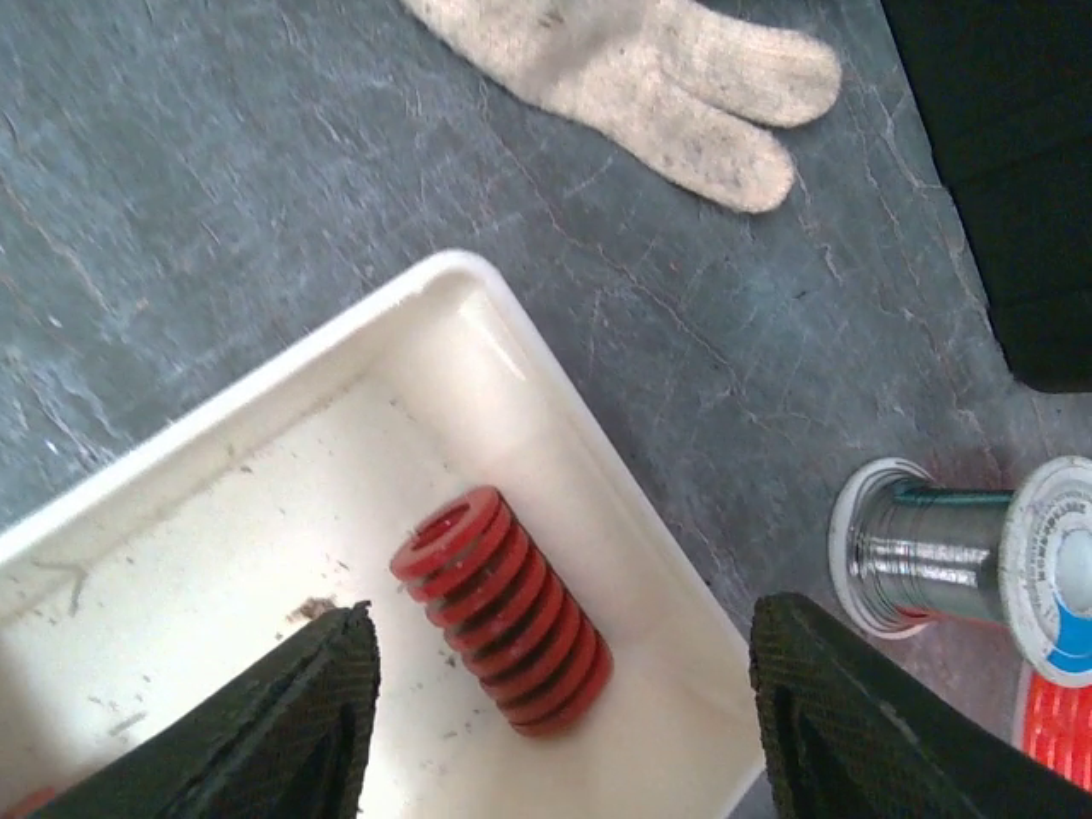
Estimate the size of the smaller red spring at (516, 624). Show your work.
Real size ≈ 5.6 cm
Edges: (433, 516), (584, 712)
Apparent size = sqrt((584 - 433)^2 + (712 - 516)^2) = 247 px
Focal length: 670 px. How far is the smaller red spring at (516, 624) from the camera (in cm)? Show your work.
Depth = focal length * real size / apparent size = 670 * 5.6 / 247 = 15.2 cm
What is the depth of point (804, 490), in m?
0.222
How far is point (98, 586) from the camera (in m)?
0.135
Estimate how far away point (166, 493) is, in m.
0.141
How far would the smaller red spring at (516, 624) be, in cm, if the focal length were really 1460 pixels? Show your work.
Depth = focal length * real size / apparent size = 1460 * 5.6 / 247 = 33.1 cm
